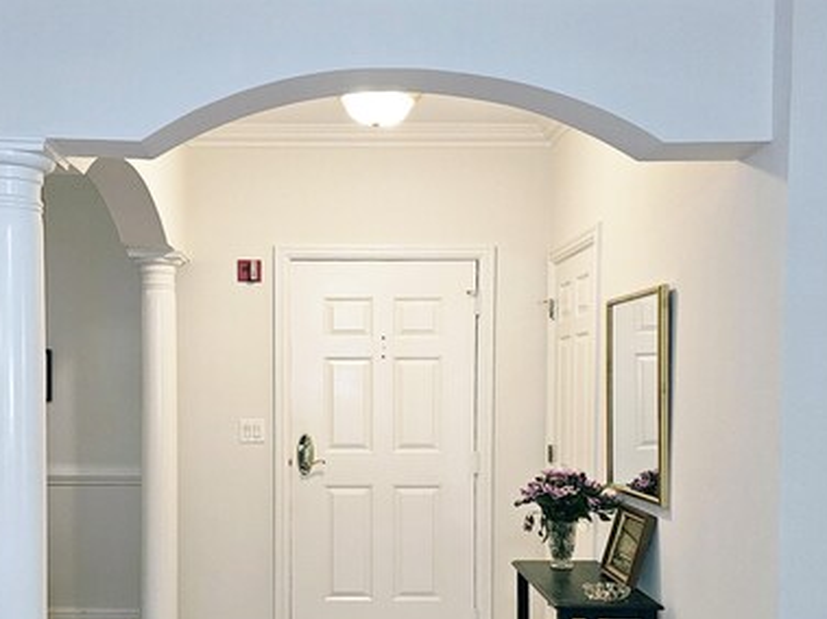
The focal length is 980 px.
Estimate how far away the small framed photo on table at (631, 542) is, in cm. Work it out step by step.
Edges: (639, 509), (614, 582)
True span ≈ 27.3 cm
Span in pixels = √((639 - 614)² + (582 - 509)²) = 77 px
Depth = focal length · true span / span in pixels = 980 · 27.3 / 77 = 347.5 cm
